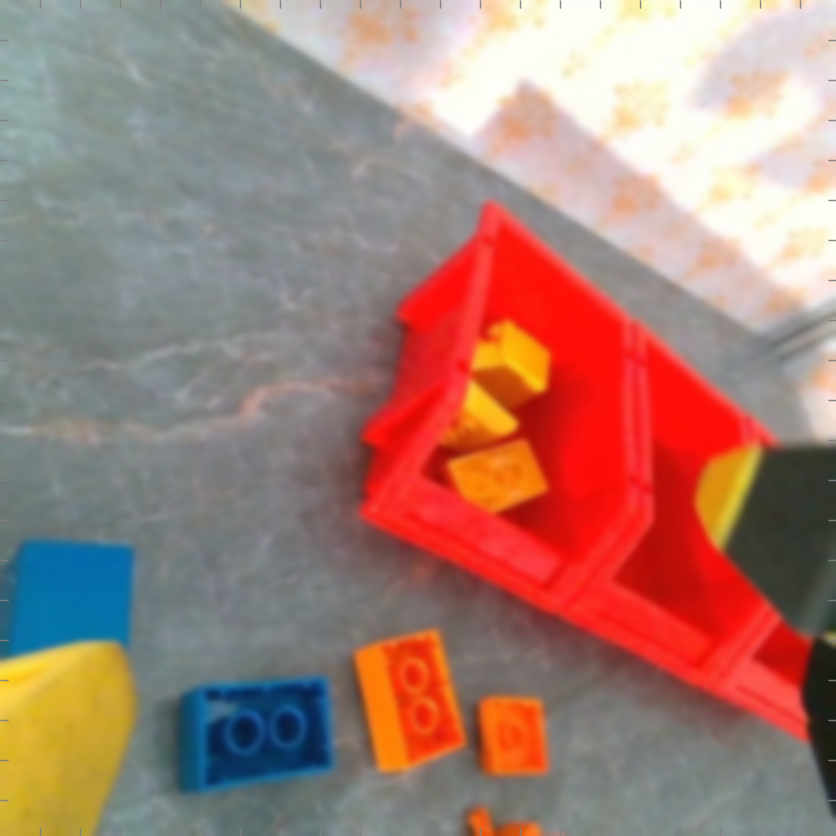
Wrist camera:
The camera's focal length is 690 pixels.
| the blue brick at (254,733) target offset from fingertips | left by 0.071 m / down by 0.127 m / forward by 0.093 m |
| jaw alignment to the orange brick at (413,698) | left by 0.020 m / down by 0.155 m |
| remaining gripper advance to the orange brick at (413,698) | 0.135 m |
